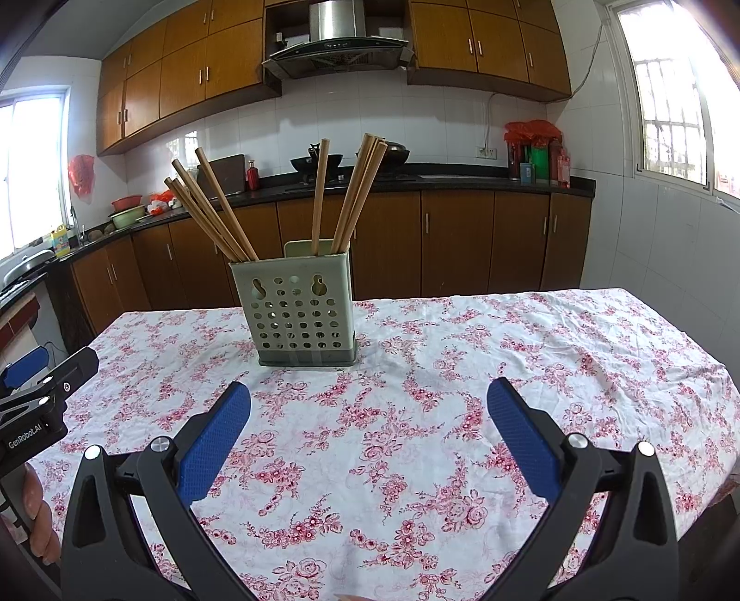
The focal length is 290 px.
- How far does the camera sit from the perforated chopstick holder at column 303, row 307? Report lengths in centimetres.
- 31.3 centimetres
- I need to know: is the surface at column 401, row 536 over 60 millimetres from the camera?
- Yes
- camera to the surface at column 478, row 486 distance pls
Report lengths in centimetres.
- 18.8 centimetres
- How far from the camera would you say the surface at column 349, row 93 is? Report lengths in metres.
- 1.599 metres
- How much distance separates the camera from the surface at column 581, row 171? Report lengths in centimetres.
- 139.3 centimetres
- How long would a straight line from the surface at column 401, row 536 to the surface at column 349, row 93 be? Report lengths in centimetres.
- 216.5 centimetres
